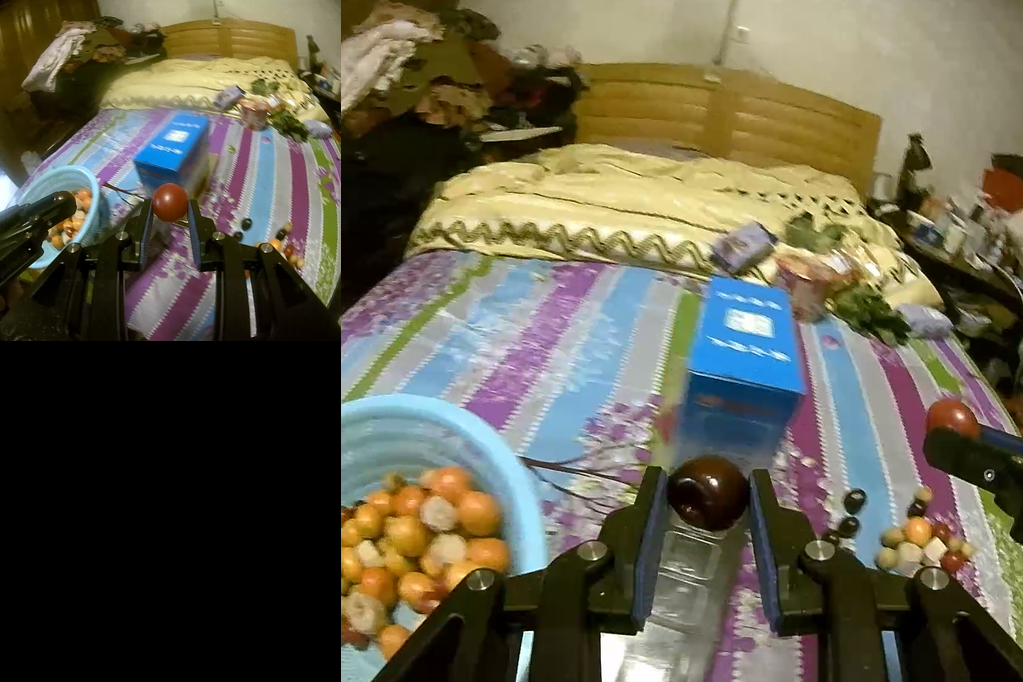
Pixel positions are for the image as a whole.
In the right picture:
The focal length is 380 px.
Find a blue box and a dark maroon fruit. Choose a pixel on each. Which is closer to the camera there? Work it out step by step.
Blue box: pixel (746, 373), depth ≈ 26.2 cm
Dark maroon fruit: pixel (706, 499), depth ≈ 10.7 cm
Comparison: 10.7 < 26.2
Answer: dark maroon fruit
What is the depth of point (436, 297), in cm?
57.1
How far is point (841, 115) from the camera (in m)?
1.366
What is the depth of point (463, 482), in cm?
28.7
